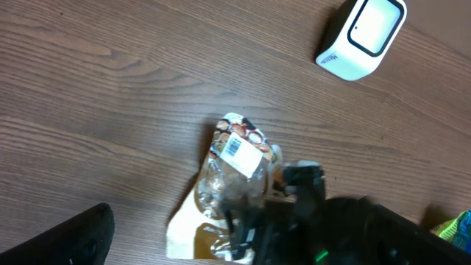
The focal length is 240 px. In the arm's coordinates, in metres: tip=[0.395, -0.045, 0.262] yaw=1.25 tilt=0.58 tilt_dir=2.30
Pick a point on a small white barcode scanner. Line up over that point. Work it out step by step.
Small white barcode scanner: pixel (366, 21)
Where the gripper would land: (179, 161)
Gap right in the picture: about 0.268 m
Gap up in the picture: about 0.217 m
Picture right, in the arm's axes = (cos(yaw), sin(yaw)) = (cos(1.25), sin(1.25)) = (0.315, 0.949)
Picture up, in the arm's axes = (-sin(yaw), cos(yaw)) = (-0.949, 0.315)
Move = gap right * picture right + gap up * picture up = 0.268 * (0.315, 0.949) + 0.217 * (-0.949, 0.315) = (-0.122, 0.323) m
Goal = tip + move = (0.395, -0.045) + (-0.122, 0.323) = (0.273, 0.278) m
Length of the move = sqrt((-0.122)^2 + 0.323^2) = 0.345 m
Already lined up (within 0.02 m)? 0.345 >= 0.02, so no
